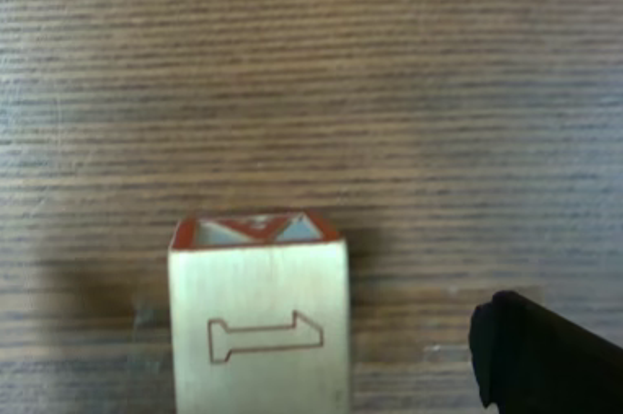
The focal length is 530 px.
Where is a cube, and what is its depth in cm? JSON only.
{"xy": [258, 264], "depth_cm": 8.8}
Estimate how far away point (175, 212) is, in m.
0.118
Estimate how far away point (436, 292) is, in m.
0.120
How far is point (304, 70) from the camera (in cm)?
11.8
